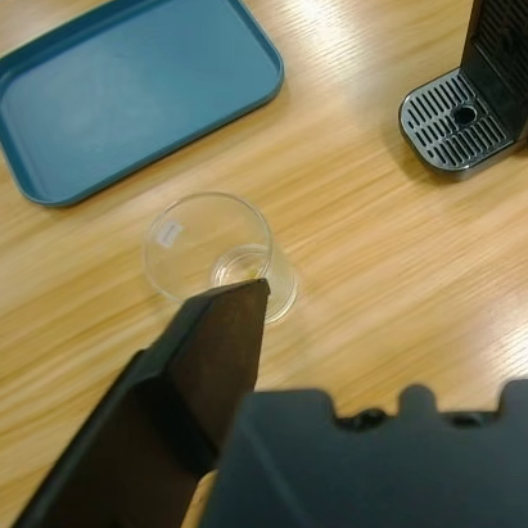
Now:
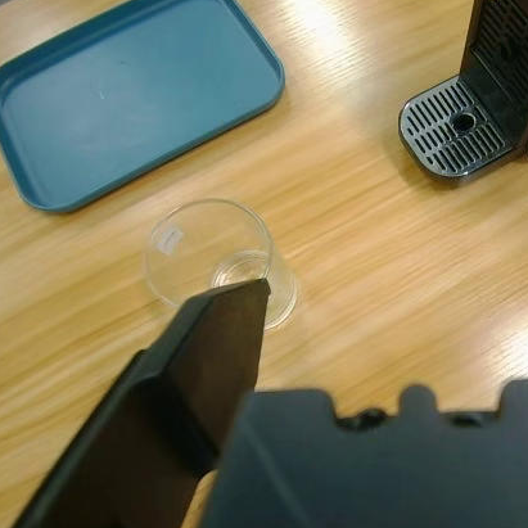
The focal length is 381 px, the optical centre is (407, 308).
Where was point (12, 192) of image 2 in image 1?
[11, 186]
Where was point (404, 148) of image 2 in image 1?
[404, 141]
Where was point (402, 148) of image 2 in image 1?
[403, 141]
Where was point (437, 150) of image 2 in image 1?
[438, 144]
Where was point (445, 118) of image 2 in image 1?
[445, 111]
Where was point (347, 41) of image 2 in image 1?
[347, 33]
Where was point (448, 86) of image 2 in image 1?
[449, 79]
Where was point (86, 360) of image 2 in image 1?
[86, 354]
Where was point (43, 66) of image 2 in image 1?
[41, 59]
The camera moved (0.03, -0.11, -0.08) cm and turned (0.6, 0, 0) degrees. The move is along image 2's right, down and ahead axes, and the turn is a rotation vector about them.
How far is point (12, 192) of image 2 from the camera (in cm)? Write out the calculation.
In image 1: (11, 186)
Lens distortion: too large to triangulate
Depth by eye ≈ 30.9 cm
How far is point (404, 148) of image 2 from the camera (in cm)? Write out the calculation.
In image 1: (404, 141)
Lens distortion: small
Without the rotation = (404, 141) rotated by (-0.6, 0, 0) degrees = (404, 146)
Parallax in y = 146 − 148 = -2 px, too small to triangulate
Depth by eye ≈ 33.8 cm
